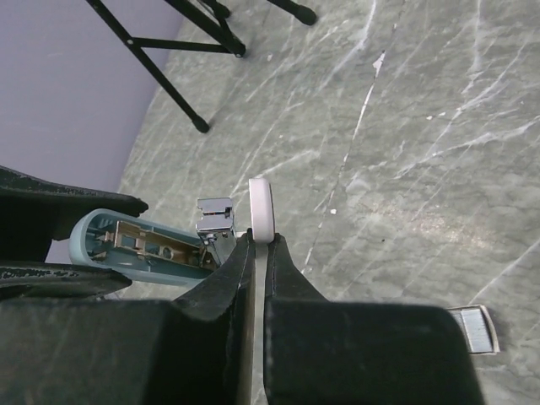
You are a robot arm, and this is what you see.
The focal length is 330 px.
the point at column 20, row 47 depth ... 55 cm
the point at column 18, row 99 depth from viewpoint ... 57 cm
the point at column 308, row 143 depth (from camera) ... 38 cm
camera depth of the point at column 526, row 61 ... 25 cm
